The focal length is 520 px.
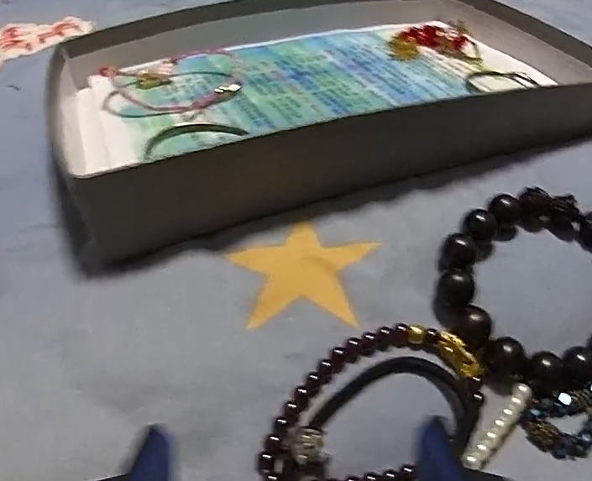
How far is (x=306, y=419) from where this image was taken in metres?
0.140

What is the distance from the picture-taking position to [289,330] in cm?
15.8

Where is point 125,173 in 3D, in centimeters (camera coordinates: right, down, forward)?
(-5.3, -2.2, 15.5)

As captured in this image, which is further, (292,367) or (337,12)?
(337,12)

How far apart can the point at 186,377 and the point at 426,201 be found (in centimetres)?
11.4

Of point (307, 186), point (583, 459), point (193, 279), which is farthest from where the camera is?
point (307, 186)

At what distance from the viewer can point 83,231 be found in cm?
18.9

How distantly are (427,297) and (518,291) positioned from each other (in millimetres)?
36

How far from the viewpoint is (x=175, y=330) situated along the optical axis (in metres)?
0.155

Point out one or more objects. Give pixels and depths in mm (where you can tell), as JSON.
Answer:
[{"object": "dark red bead bracelet", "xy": [338, 422]}, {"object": "grey shallow box", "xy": [347, 162], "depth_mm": 189}, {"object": "big black bead bracelet", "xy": [536, 288]}]

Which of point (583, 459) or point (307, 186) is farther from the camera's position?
point (307, 186)

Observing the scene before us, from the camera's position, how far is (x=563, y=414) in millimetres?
145

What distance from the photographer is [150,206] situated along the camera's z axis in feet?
0.544

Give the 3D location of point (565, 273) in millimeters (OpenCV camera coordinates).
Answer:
(103, 10, 179)

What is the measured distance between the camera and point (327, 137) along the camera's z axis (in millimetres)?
178

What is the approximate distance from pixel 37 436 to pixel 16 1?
1.997ft

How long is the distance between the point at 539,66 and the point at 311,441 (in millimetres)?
294

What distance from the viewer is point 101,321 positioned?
0.509 feet
